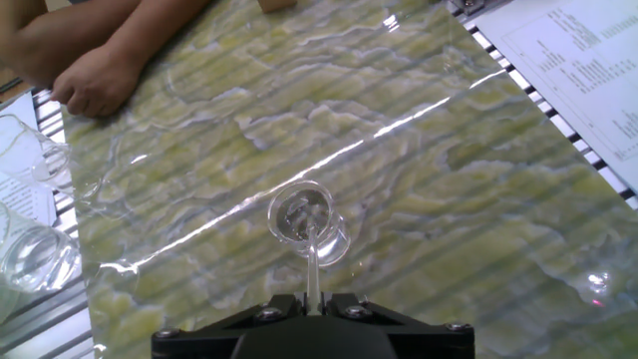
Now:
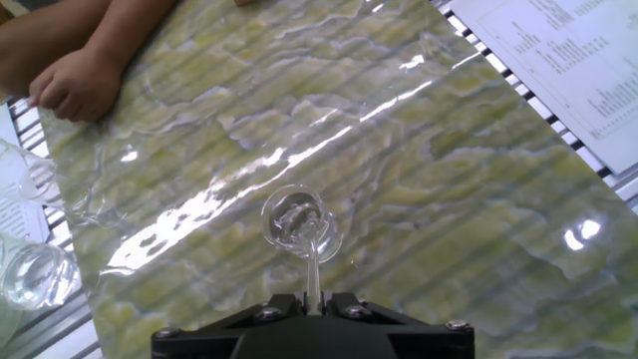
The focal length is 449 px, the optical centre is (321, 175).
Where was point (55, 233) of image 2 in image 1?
[61, 219]
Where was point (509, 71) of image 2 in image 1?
[533, 88]
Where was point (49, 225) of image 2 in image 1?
[57, 211]
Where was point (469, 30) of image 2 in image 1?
[493, 46]
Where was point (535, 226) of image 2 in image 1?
[552, 245]
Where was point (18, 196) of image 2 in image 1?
[31, 180]
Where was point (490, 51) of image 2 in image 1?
[514, 67]
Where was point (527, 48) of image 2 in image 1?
[552, 66]
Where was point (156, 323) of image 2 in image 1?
[151, 316]
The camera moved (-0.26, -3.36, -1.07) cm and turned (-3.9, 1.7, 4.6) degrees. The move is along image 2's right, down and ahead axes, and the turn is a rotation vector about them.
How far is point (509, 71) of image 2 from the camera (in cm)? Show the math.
Match in image 1: (533, 88)
Lens distortion: small
With the camera's turn undone = (533, 88) rotated by (3.9, -1.7, -4.6) degrees = (511, 41)
Disparity in y = 41 - 71 = -30 px
Pixels from centre = 41 - 175 = -134 px
Depth = (focal length * move down - pixels from centre * move ahead) / disparity = (449 * (-3.36) - (-134) * (-1.07)) / (-30) = (-1508.64 - 143.38) / (-30) = -1652.02 / (-30) = 55.1 cm
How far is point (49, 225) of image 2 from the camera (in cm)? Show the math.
Match in image 1: (57, 211)
Lens distortion: small
With the camera's turn undone = (57, 211) rotated by (3.9, -1.7, -4.6) degrees = (43, 203)
Disparity in y = 203 - 225 = -22 px
Pixels from centre = 203 - 175 = 28 px
Depth = (focal length * move down - pixels from centre * move ahead) / disparity = (449 * (-3.36) - 28 * (-1.07)) / (-22) = (-1508.64 - (-29.96)) / (-22) = -1478.68 / (-22) = 67.2 cm
